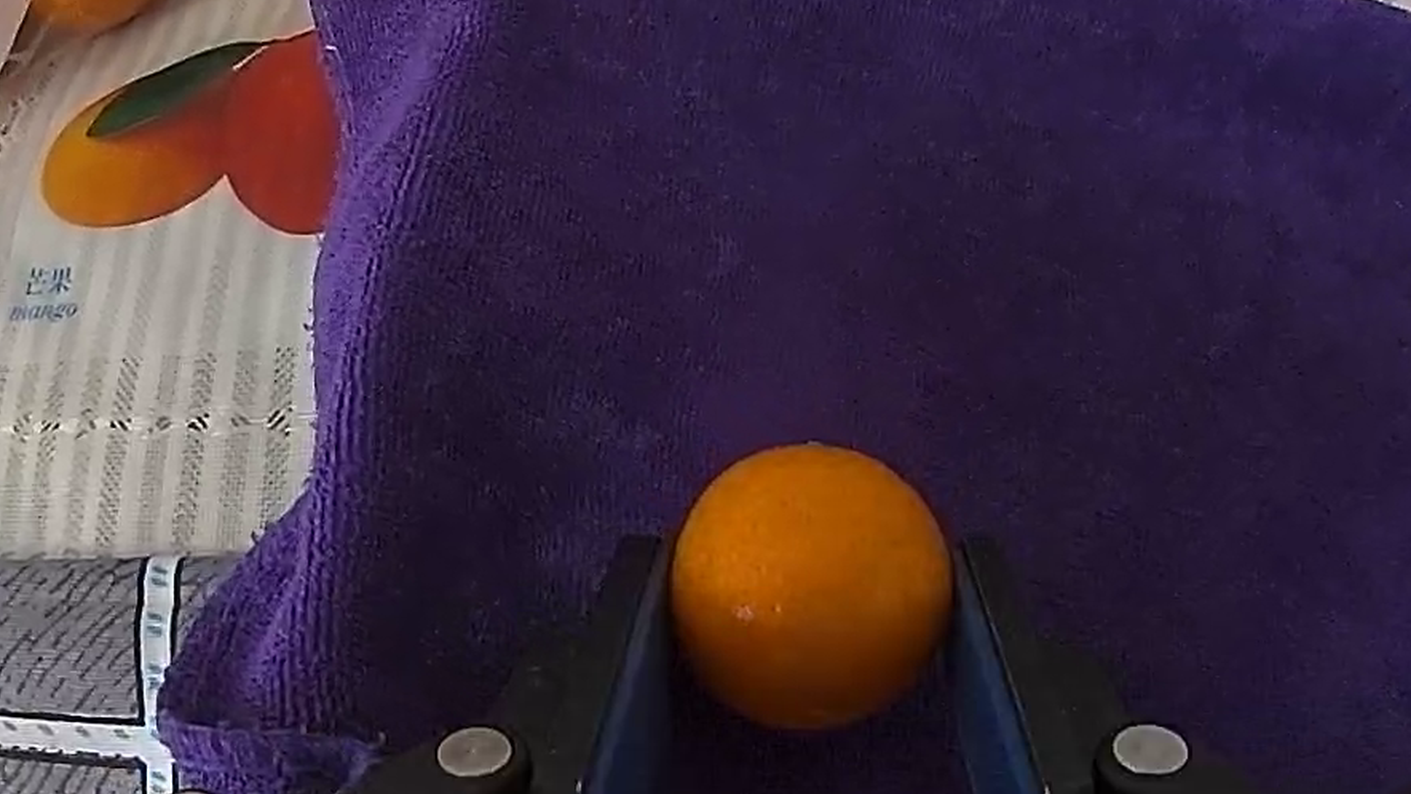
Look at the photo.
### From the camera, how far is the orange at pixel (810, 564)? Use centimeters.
10.3 centimeters

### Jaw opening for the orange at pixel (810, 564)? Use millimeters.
31 millimeters

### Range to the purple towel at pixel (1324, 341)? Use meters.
0.168 meters

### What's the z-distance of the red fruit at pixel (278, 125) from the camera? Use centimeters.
16.9 centimeters

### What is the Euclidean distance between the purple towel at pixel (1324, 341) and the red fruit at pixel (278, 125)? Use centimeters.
20.5 centimeters

